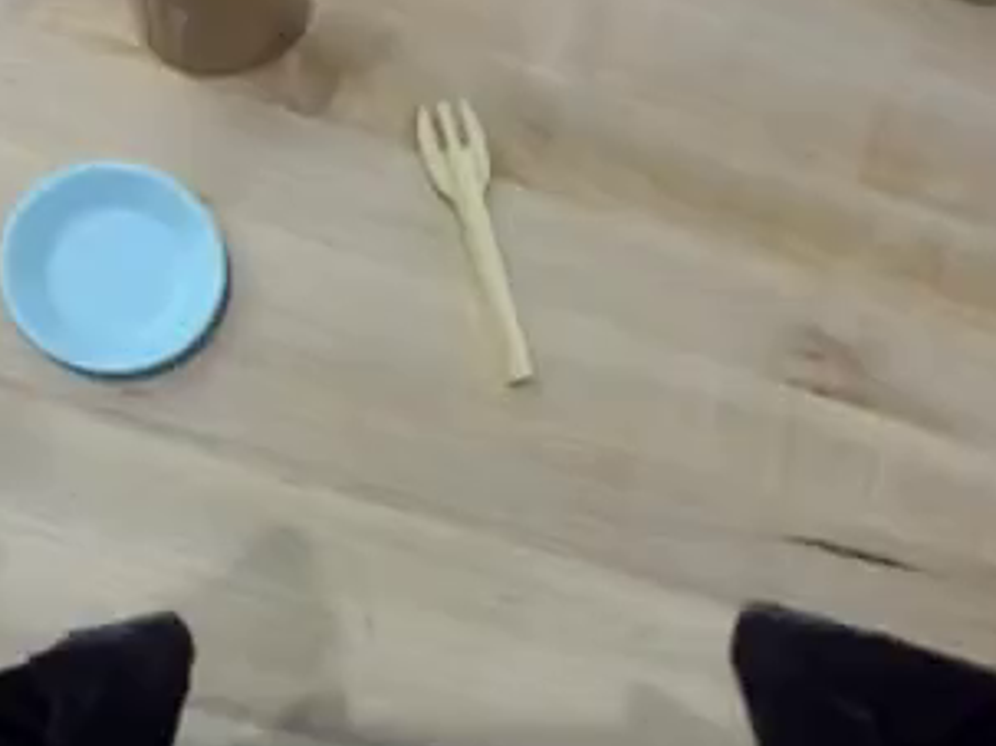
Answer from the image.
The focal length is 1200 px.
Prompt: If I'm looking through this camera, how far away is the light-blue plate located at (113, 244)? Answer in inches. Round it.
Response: 17

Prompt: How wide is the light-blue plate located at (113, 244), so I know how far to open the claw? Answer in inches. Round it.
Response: 3

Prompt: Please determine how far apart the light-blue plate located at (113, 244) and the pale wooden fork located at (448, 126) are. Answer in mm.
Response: 134

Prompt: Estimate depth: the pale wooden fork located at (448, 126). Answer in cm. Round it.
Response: 46

